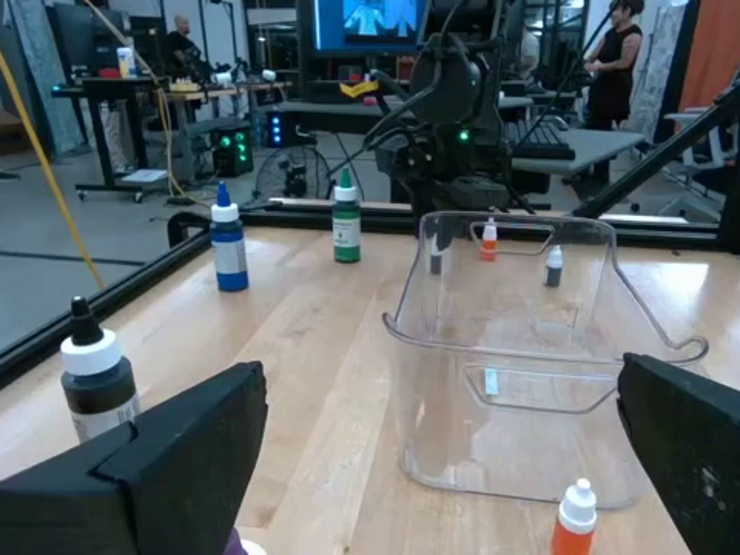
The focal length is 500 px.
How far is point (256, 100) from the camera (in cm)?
459.7
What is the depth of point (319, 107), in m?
1.182
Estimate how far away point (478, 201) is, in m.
0.508
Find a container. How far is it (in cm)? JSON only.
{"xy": [503, 370], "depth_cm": 25.8}
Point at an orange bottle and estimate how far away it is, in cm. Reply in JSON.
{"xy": [578, 506], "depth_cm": 23.4}
